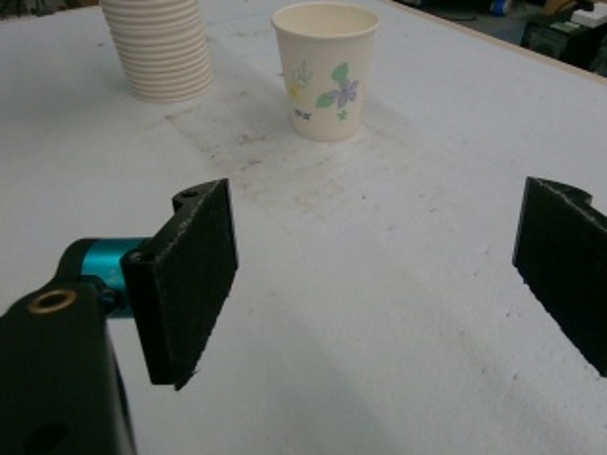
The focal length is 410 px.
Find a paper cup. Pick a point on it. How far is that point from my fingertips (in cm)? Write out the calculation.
Where the fingertips would meet: pixel (375, 258), depth ≈ 11.2 cm
Paper cup: pixel (327, 116), depth ≈ 29.3 cm
Forward = object depth − fingertip depth = 29.3 − 11.2 = 18.1 cm
Right of the fingertips ≈ -2.0 cm
Down from the fingertips ≈ -8.8 cm
Straight-line distance = √(forward² + right² + down²) = √(18.1² + (-2.0)² + (-8.8)²) = 20.2 cm
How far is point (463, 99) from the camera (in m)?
0.367
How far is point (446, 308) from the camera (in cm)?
20.3
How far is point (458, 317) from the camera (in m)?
0.200
